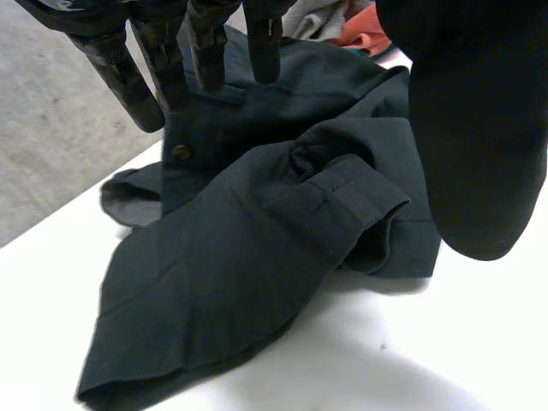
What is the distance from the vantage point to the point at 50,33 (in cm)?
60.8

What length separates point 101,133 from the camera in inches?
27.29

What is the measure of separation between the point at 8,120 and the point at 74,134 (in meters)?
0.103

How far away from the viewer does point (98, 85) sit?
0.678m

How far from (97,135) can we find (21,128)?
12.6cm

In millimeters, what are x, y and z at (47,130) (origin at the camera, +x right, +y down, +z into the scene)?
(-428, -147, 627)

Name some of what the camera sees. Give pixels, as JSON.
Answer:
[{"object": "shirt", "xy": [248, 257]}]

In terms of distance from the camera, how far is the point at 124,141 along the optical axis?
2.390 ft

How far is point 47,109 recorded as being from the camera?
0.621 m

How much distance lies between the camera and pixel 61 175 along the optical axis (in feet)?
2.139

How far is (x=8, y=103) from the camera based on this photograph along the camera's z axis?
22.88 inches

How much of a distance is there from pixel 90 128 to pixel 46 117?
7.6 centimetres

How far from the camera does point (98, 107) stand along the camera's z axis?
68.3 centimetres

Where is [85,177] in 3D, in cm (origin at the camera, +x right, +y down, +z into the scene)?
(-38.8, -6.3, 68.3)
